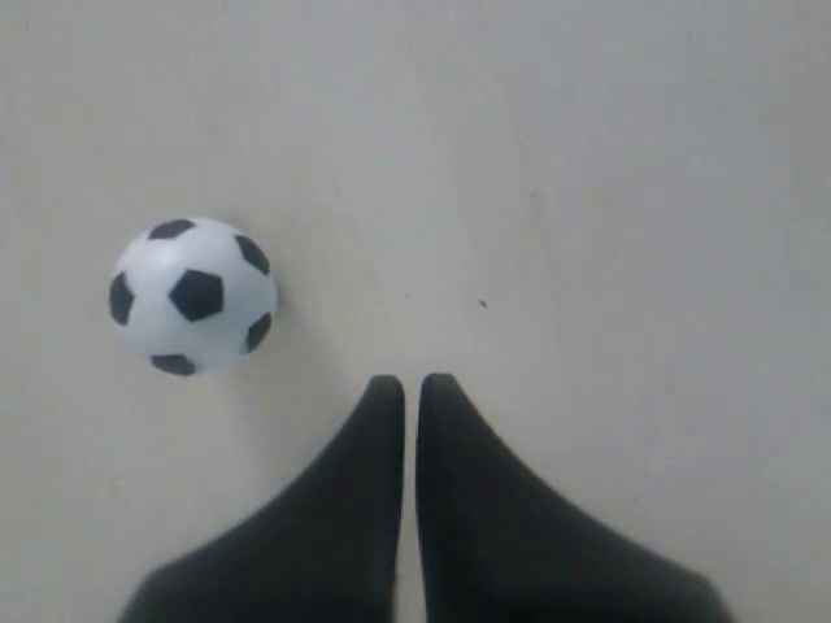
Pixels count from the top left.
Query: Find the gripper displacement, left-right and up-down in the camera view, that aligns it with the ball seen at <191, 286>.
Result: Just 4.7 cm left and 2.5 cm up.
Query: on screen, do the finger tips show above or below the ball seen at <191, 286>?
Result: The finger tips appear below the ball seen at <191, 286> in the image.
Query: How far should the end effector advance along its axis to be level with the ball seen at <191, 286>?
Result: The ball seen at <191, 286>: 2.1 cm.
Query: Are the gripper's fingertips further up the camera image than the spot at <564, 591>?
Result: Yes.
